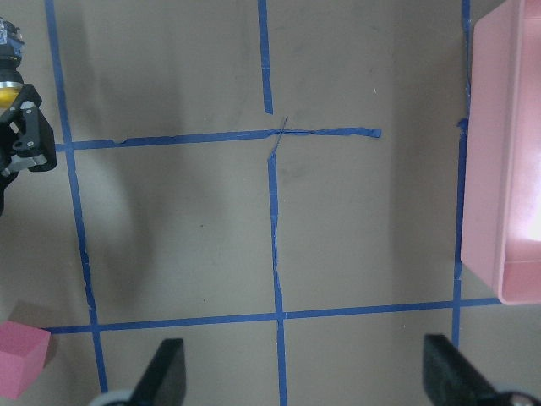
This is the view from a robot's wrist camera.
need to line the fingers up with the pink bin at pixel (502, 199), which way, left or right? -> Right
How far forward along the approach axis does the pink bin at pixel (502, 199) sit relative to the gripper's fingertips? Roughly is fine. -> 25 centimeters
